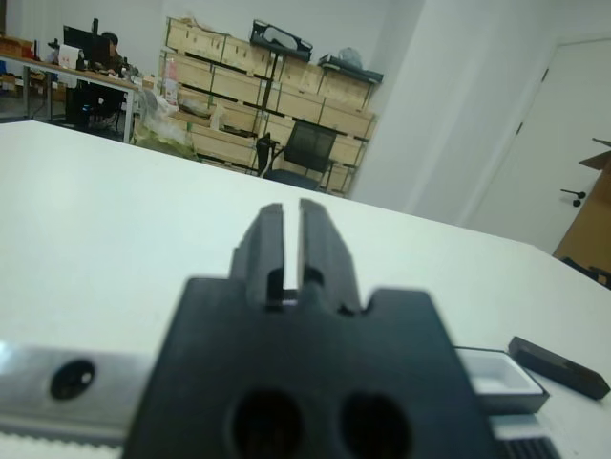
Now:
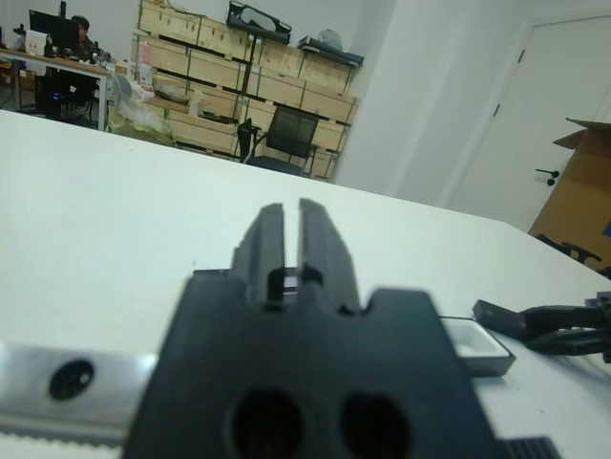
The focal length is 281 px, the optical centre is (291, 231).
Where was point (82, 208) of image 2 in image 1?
[107, 219]
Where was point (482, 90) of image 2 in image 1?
[504, 108]
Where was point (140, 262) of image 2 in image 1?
[161, 276]
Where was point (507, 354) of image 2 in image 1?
[541, 391]
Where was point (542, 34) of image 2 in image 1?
[566, 54]
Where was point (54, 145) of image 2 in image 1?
[83, 156]
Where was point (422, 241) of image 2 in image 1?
[445, 262]
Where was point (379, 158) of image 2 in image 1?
[397, 174]
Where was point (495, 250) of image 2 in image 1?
[522, 274]
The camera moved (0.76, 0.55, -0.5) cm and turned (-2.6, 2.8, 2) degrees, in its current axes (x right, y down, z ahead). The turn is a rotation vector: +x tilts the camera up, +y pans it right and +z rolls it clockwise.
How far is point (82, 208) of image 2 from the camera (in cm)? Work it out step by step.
Same point in image 1: (107, 219)
Lens distortion: small
With the camera's turn undone = (107, 219) rotated by (2.6, -2.8, -2) degrees = (86, 212)
Disparity in x = 86 − 82 = 4 px, too small to triangulate
Estimated depth ≈ 31.0 cm
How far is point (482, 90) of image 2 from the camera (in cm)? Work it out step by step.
Same point in image 1: (504, 108)
Lens distortion: small
With the camera's turn undone = (504, 108) rotated by (2.6, -2.8, -2) degrees = (483, 90)
Disparity in x = 483 − 482 = 1 px, too small to triangulate
Estimated depth ≈ 266.4 cm
